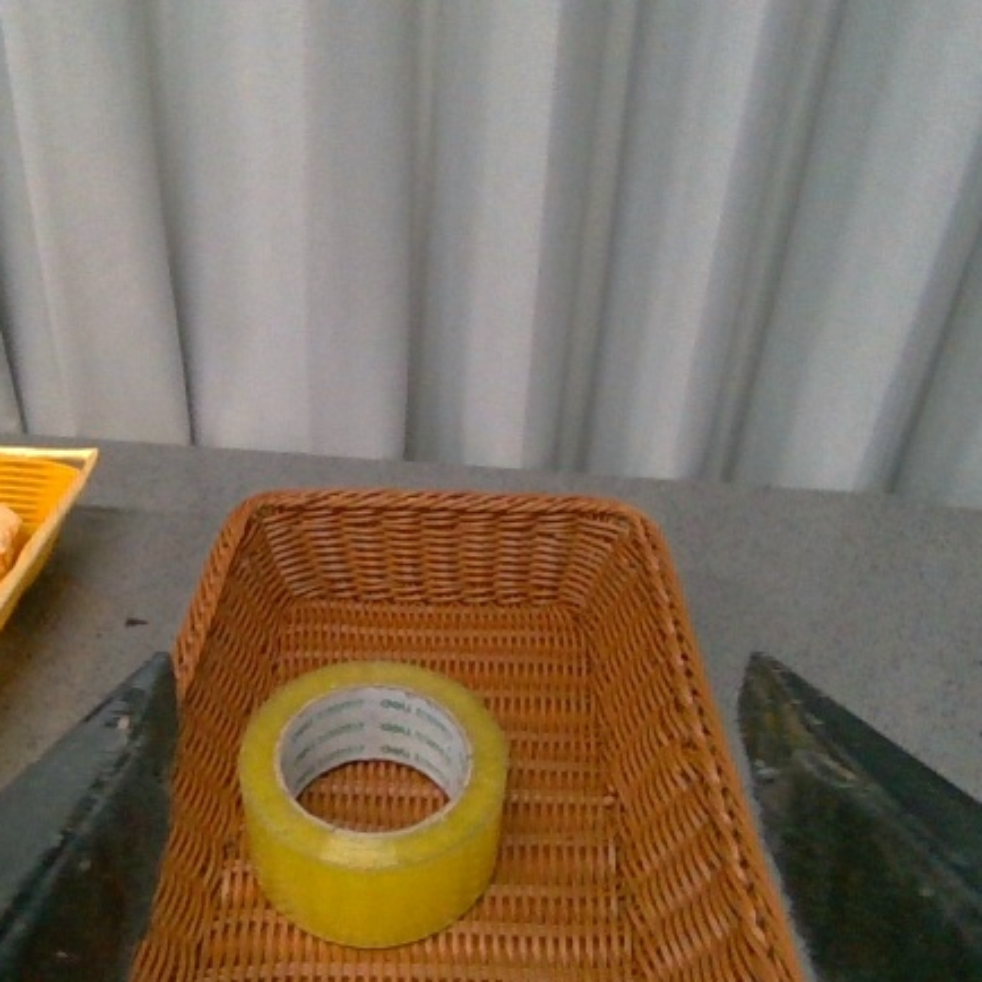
Along the line the hand is pointing, how far ahead of the fingertips does the basket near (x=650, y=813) lie?
A. 18.2 cm
B. 10.0 cm
Answer:
A
Determine the vertical component, in the gripper camera image, of the tape's offset from the gripper's pointing line.
A. 22.0 cm up
B. 22.0 cm down
Answer:
B
How big is the sideways gap from the hand to the basket, and which way?
A. 11.1 cm right
B. 11.1 cm left
Answer:
A
